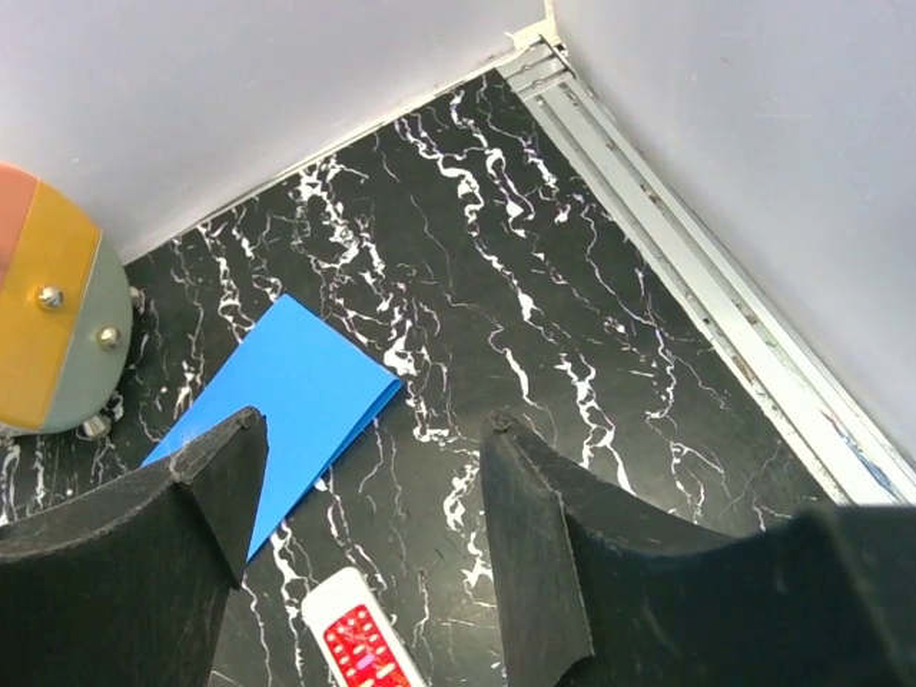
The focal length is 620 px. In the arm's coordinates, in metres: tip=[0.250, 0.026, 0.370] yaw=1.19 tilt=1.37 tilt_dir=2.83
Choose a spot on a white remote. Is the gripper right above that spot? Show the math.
White remote: pixel (367, 657)
Going straight down, the gripper lands at: (539, 592)
Offset right in the image ≈ -0.127 m
Offset up in the image ≈ -0.042 m
Image right, in the arm's axes = (cos(yaw), sin(yaw)) = (cos(1.19), sin(1.19)) = (0.372, 0.928)
Image up, in the arm's axes = (-sin(yaw), cos(yaw)) = (-0.928, 0.372)
Move = offset right · image right + offset up · image up = -0.127 · (0.372, 0.928) + (-0.042) · (-0.928, 0.372) = (-0.008, -0.133) m
Target = tip + move = (0.250, 0.026) + (-0.008, -0.133) = (0.242, -0.107) m
Length of the move = √((-0.008)² + (-0.133)²) = 0.133 m
Lined up (within 0.02 m)? 0.133 ≥ 0.02, so no
